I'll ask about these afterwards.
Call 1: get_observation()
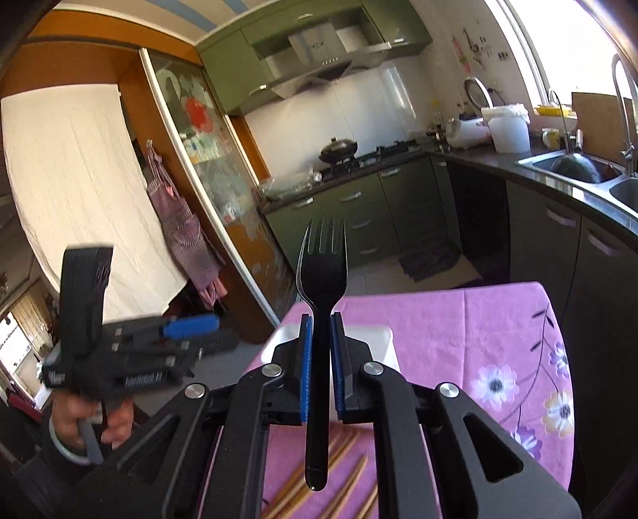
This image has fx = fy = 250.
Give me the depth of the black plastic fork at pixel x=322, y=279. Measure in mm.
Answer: 127
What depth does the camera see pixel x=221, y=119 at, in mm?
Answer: 1562
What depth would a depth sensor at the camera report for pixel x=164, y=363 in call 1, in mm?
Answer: 128
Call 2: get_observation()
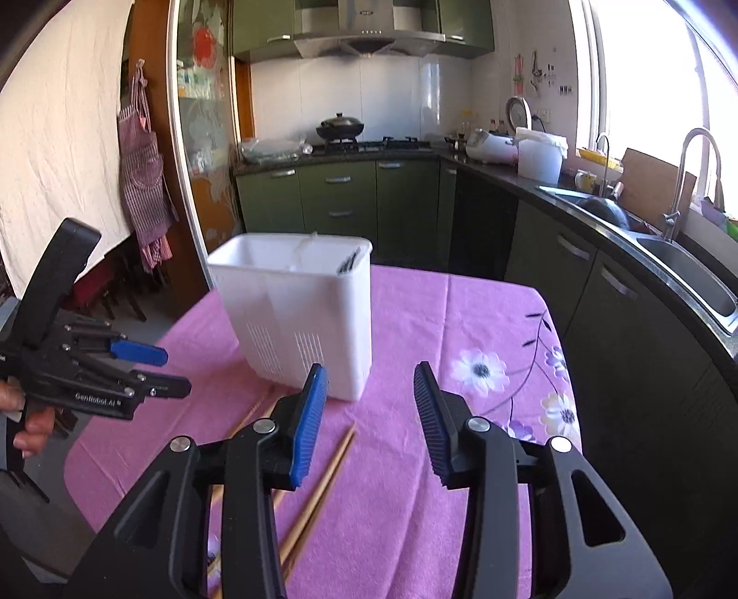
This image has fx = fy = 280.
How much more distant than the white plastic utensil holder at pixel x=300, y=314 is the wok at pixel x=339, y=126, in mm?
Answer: 1303
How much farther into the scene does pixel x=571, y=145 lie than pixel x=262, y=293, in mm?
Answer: 779
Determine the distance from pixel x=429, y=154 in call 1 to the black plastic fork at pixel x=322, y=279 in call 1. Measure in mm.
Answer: 1676
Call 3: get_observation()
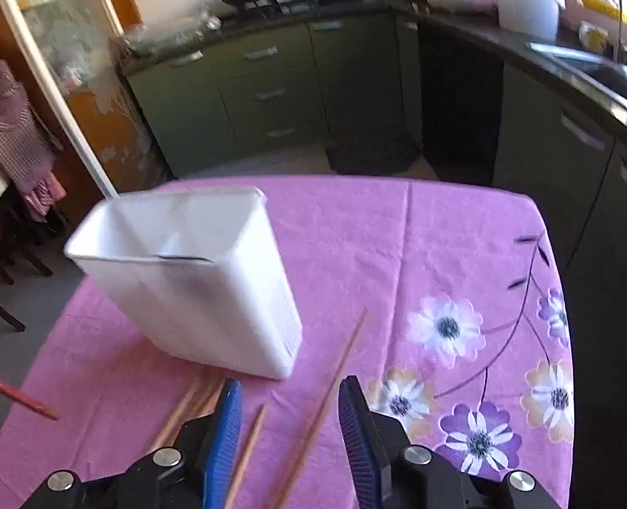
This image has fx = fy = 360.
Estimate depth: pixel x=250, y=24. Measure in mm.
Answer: 1344
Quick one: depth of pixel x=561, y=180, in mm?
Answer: 633
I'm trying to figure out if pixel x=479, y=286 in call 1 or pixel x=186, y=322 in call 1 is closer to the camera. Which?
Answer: pixel x=186, y=322 in call 1
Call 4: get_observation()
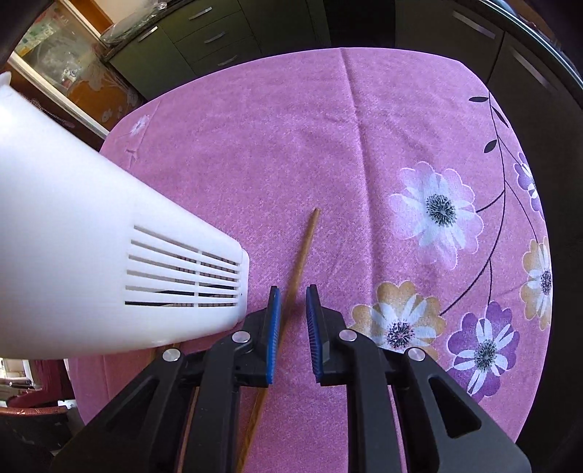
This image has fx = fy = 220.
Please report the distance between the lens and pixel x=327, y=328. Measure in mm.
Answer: 86
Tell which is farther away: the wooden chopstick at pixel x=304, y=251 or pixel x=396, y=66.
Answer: pixel x=396, y=66
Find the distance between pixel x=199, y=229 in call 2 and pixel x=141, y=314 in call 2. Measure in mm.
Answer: 1002
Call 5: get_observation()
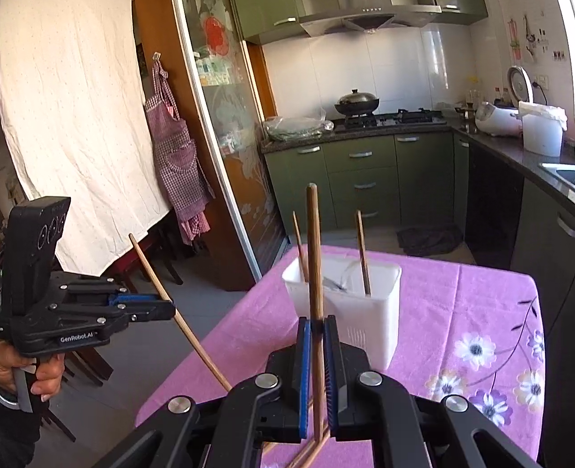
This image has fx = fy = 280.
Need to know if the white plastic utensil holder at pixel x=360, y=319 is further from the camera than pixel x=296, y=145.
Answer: nope
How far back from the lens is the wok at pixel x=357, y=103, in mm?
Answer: 1677
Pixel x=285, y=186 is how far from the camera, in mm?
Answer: 1955
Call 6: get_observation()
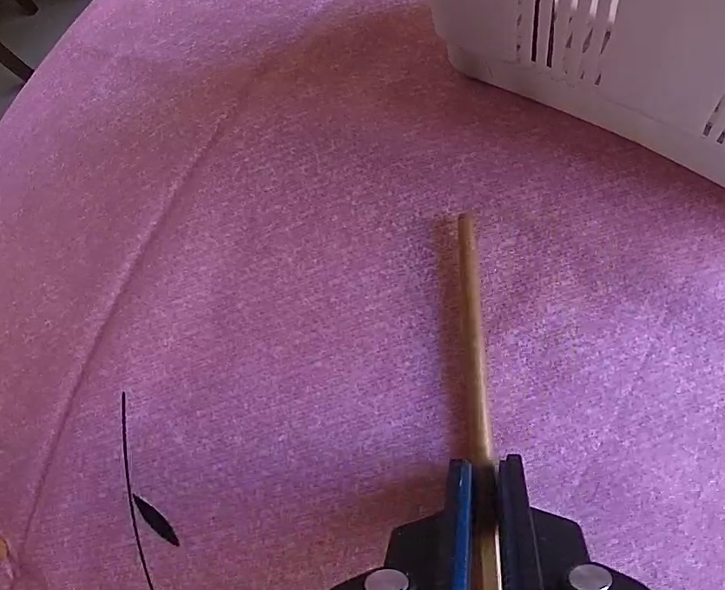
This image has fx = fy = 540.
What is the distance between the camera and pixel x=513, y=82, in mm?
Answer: 145
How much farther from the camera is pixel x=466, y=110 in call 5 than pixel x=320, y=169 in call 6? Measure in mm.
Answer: 1354
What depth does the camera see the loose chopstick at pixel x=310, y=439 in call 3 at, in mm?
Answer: 251
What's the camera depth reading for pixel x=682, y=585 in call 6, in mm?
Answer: 101
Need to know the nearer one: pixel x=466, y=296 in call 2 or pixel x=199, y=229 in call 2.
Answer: pixel x=466, y=296 in call 2
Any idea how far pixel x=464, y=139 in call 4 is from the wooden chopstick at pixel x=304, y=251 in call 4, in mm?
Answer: 162
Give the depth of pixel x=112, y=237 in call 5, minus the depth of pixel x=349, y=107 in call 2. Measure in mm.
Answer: -745
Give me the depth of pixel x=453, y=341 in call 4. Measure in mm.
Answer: 102
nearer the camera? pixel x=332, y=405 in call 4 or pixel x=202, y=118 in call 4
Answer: pixel x=332, y=405 in call 4
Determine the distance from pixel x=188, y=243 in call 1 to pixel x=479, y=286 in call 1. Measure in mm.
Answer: 1748
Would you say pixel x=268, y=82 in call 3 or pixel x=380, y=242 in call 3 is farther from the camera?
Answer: pixel x=268, y=82 in call 3
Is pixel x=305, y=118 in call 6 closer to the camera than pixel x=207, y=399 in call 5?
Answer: yep
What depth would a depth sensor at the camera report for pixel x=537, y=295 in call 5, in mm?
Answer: 353
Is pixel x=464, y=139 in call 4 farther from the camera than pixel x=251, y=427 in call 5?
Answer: yep
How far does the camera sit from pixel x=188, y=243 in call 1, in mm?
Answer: 1231
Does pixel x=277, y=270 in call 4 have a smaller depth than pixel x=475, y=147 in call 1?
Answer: yep
